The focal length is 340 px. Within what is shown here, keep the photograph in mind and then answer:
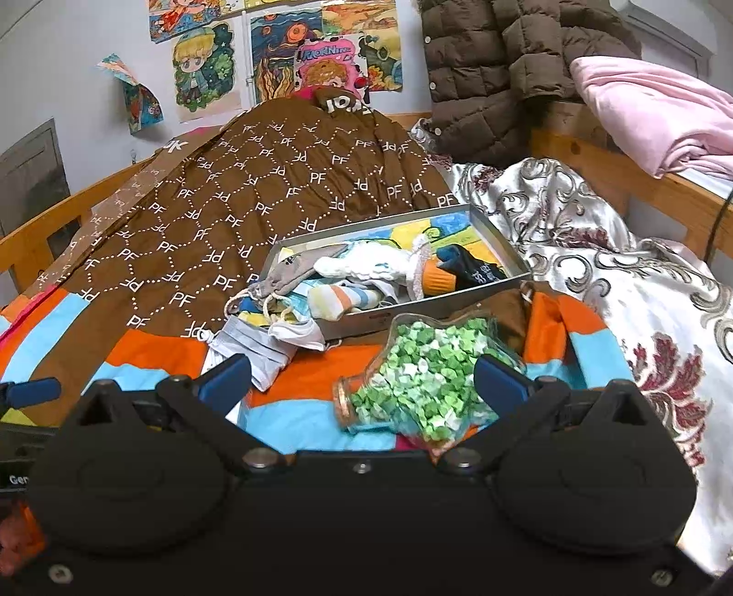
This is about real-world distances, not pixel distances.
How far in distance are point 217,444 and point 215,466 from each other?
1.1 cm

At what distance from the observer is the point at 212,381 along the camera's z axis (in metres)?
0.10

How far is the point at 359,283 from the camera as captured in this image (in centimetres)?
41.4

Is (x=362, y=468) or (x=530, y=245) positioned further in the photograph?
(x=530, y=245)

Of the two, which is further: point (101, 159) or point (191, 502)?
point (101, 159)

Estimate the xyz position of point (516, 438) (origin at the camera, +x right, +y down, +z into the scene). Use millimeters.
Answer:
(30, 31, 63)

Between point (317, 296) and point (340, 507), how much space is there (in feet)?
1.15

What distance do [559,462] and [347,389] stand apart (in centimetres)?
29.9

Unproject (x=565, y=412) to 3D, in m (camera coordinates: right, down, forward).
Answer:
(0.052, 0.032, 0.078)

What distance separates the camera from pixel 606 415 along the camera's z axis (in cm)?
6.7

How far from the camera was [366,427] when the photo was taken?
31.9cm

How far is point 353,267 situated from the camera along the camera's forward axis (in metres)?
0.42

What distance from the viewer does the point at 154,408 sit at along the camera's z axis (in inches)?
2.98

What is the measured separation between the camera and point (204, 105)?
102.4cm

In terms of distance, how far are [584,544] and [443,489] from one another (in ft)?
0.09

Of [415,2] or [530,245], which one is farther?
[415,2]

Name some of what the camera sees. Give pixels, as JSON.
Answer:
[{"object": "shallow metal tray", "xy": [500, 248]}, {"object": "grey face mask", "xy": [257, 353]}, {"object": "pink blanket", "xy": [651, 110]}]

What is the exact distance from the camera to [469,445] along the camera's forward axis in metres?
0.06
